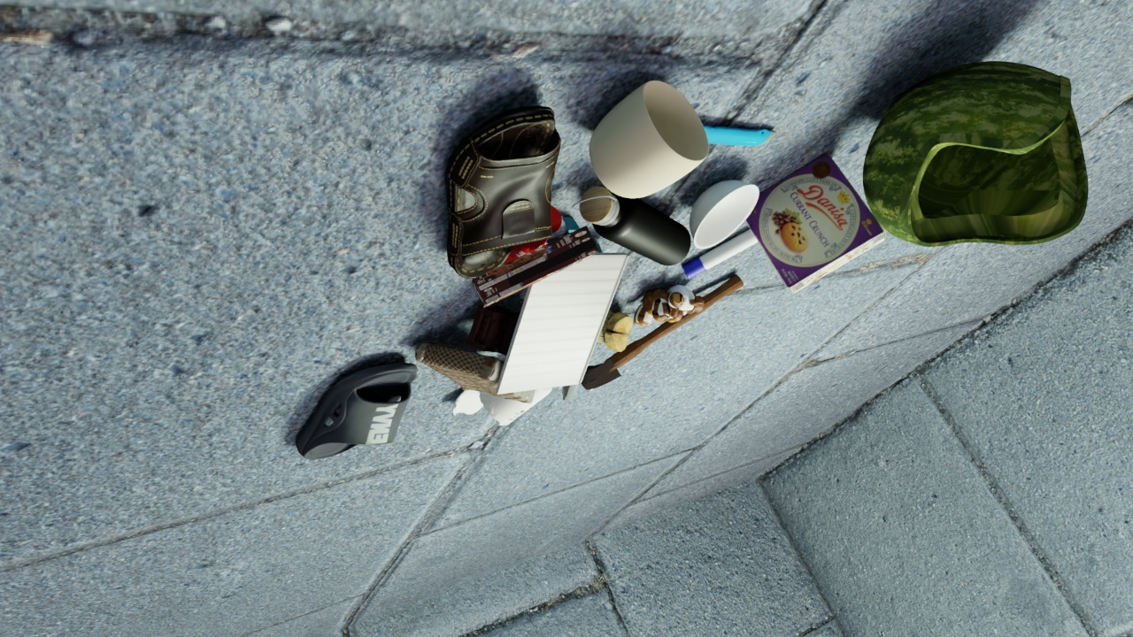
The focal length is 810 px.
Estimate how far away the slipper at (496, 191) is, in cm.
84.0
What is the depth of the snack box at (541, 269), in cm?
92.1
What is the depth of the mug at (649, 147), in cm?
83.9
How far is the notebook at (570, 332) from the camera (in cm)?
107.2
